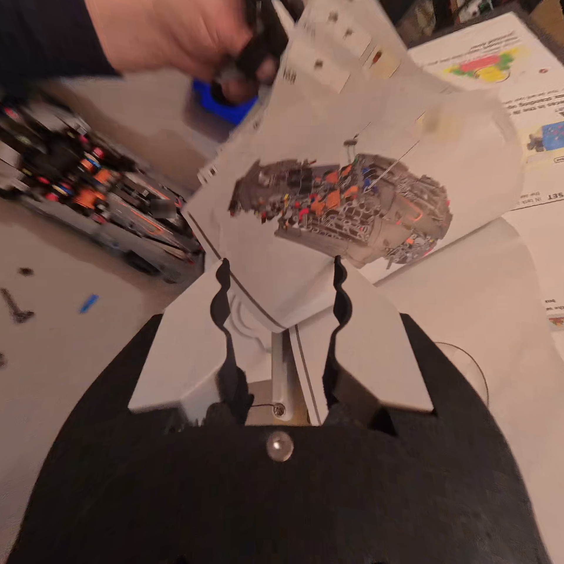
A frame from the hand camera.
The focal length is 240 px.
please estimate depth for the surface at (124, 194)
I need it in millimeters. Approx. 269 mm
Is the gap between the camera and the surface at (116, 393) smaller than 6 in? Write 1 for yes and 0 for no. 1
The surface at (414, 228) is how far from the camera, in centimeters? Approx. 16.2 cm
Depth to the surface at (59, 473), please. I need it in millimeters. Approx. 48 mm
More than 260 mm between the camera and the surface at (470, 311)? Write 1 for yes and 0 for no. 0
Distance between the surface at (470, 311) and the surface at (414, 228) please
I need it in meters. Approx. 0.081 m
